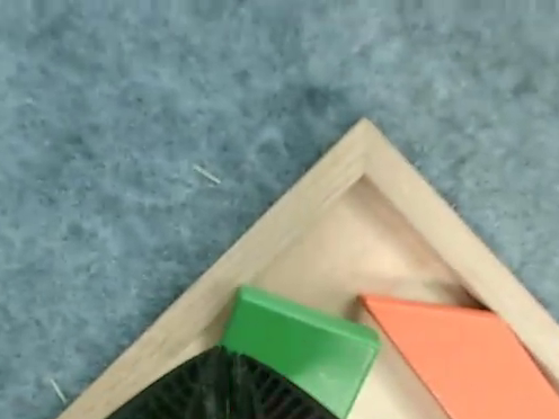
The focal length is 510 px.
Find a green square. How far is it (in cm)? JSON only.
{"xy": [325, 353], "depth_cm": 12.0}
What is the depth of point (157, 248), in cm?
13.1
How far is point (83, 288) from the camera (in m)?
0.131
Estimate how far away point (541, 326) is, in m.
0.128
